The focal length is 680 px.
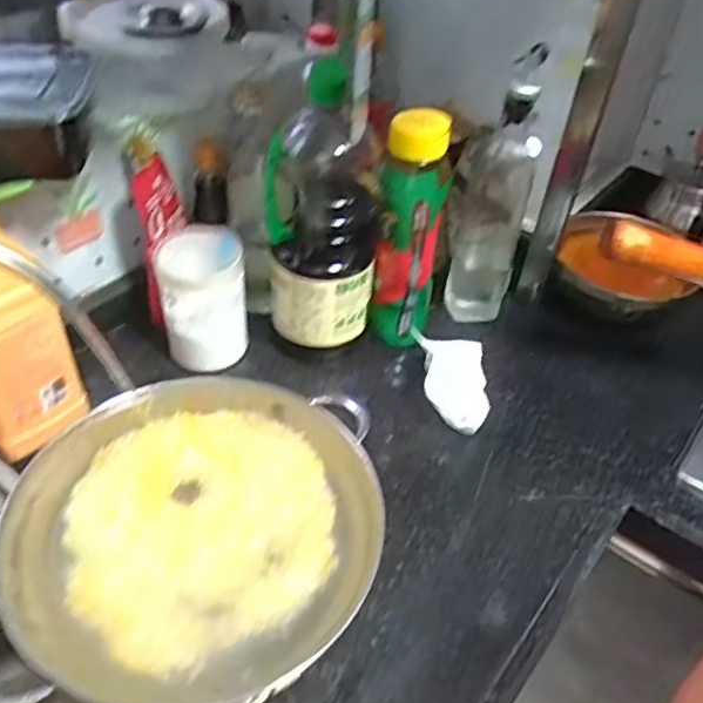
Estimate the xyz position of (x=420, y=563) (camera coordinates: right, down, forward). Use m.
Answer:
(0.057, 0.176, 0.560)

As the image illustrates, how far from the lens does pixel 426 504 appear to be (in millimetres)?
601

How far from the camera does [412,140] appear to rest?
0.619m

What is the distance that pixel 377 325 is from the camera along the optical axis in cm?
74.8

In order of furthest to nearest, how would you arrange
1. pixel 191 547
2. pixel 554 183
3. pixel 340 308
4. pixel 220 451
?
pixel 554 183 > pixel 340 308 > pixel 220 451 > pixel 191 547

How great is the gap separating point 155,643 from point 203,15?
1.805ft

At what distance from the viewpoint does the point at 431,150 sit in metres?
0.627

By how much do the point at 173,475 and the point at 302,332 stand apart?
0.209m

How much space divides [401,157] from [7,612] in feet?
1.583

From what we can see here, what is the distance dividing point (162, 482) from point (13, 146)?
0.286 metres

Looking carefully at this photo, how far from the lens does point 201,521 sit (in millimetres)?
542

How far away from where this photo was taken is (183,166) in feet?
2.455

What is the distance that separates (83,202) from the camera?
2.161ft

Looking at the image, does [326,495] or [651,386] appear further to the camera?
[651,386]

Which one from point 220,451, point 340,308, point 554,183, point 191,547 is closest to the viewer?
point 191,547

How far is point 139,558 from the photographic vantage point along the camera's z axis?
1.681 feet

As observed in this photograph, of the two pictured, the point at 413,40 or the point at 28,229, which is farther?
the point at 413,40

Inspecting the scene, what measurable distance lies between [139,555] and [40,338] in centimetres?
19.3

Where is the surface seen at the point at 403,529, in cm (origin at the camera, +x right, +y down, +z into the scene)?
(4.4, 15.4, 58.2)

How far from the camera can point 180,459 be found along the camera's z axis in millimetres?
572

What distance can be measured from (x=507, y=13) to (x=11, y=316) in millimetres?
505

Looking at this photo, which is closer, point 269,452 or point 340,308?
point 269,452

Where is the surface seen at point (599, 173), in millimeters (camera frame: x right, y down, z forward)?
(373, -268, 1026)
